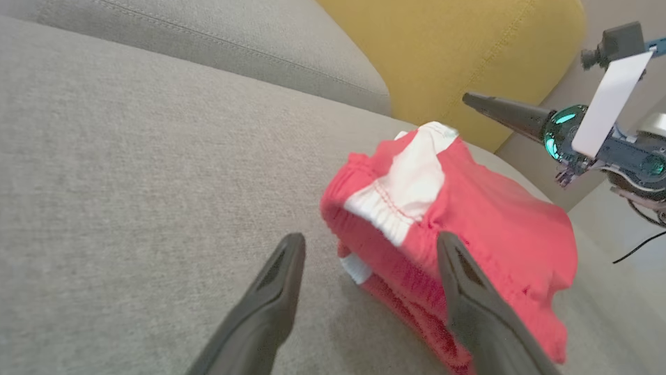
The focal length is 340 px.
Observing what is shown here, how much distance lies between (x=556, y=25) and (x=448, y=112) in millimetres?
265

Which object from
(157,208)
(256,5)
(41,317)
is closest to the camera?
(41,317)

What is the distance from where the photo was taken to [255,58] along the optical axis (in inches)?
20.08

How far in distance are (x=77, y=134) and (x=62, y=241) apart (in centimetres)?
6.4

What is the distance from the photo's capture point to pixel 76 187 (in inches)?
5.46

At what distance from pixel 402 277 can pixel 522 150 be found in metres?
0.823

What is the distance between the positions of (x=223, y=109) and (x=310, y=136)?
0.217ft

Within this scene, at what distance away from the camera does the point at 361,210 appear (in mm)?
130

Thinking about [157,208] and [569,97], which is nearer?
[157,208]

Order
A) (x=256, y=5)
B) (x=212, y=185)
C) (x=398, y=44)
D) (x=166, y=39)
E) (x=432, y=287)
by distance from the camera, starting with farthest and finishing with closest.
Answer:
1. (x=398, y=44)
2. (x=256, y=5)
3. (x=166, y=39)
4. (x=212, y=185)
5. (x=432, y=287)

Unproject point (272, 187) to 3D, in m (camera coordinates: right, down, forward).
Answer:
(-0.034, 0.000, 0.198)

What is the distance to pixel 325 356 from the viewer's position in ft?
0.425

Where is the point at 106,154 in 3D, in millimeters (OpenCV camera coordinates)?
(-99, -14, 160)

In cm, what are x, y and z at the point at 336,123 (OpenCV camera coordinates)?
(0.4, -6.0, 33.2)

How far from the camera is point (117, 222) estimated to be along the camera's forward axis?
13.5cm

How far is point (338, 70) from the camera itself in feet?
2.036

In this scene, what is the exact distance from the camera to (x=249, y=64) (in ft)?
1.662

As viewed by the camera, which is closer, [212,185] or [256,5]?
[212,185]

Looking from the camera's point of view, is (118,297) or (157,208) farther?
(157,208)

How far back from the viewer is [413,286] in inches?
5.14

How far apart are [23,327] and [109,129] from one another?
105 mm

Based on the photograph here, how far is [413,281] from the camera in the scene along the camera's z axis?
5.14 inches

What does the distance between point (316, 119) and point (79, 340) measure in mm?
246
